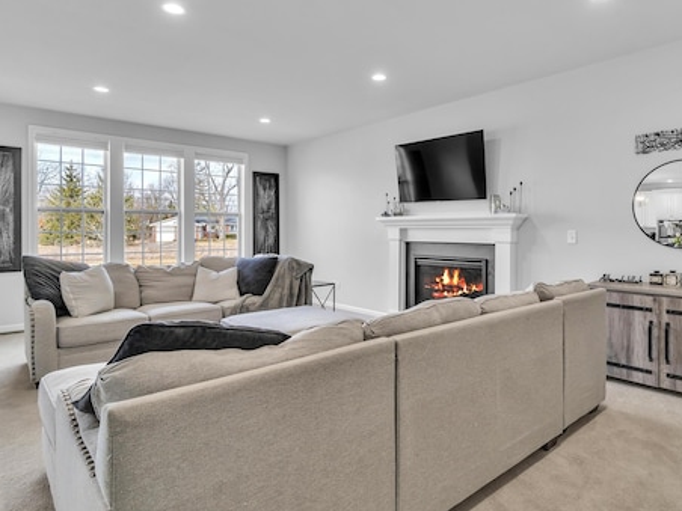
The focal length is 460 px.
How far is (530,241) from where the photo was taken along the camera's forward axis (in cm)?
434

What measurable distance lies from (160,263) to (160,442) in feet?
19.3

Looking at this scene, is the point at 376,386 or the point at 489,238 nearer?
the point at 376,386

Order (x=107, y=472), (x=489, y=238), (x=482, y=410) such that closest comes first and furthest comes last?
(x=107, y=472) → (x=482, y=410) → (x=489, y=238)

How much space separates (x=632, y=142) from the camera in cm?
357

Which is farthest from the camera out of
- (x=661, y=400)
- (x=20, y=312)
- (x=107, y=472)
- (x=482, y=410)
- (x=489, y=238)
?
(x=20, y=312)

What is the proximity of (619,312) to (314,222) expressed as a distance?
4.65m

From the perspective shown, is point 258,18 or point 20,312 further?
point 20,312

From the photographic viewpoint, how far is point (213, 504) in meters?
1.21

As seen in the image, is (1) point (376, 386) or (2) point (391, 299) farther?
(2) point (391, 299)

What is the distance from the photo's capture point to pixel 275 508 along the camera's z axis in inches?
52.0

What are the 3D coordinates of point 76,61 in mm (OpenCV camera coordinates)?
(-2220, -1650, 3987)

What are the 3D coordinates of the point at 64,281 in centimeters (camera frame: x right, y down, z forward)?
(-231, 21, 403)

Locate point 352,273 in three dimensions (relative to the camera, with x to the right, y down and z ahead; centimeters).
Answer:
(18, 25, 648)

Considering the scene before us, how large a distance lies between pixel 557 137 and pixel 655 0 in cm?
148

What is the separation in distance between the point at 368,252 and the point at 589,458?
4.16 meters

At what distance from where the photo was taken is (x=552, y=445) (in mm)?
2423

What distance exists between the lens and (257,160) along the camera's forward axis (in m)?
7.43

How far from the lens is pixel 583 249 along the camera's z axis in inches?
154

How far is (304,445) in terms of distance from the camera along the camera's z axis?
138cm

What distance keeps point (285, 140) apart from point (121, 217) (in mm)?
2627

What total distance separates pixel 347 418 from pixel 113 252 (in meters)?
5.62

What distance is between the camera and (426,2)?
111 inches
